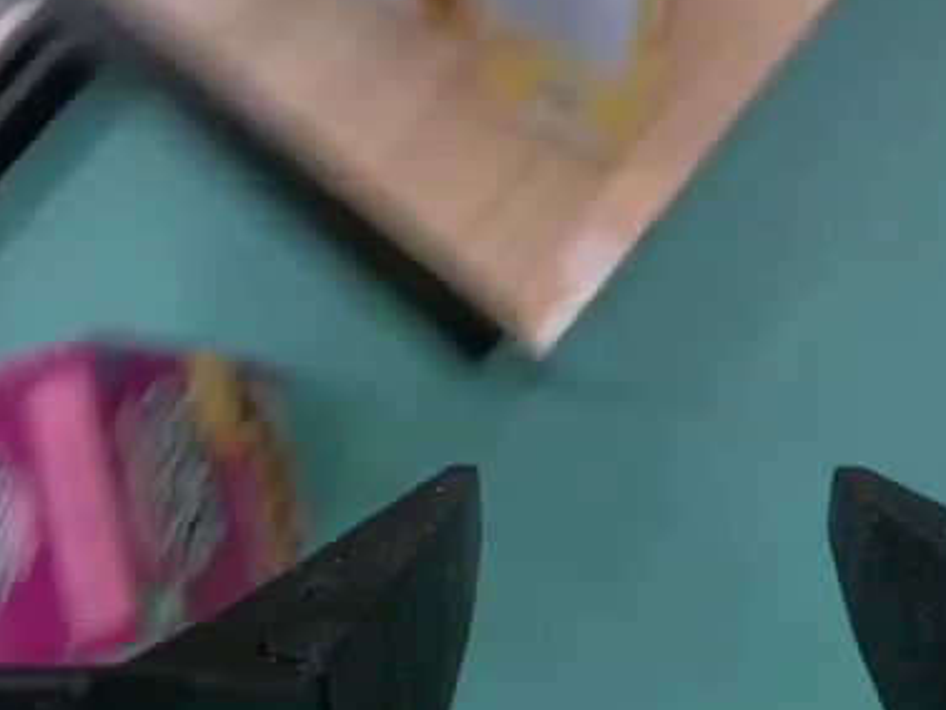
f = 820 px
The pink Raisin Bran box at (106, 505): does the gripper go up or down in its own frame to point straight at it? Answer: down
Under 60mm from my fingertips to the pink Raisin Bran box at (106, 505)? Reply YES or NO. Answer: NO
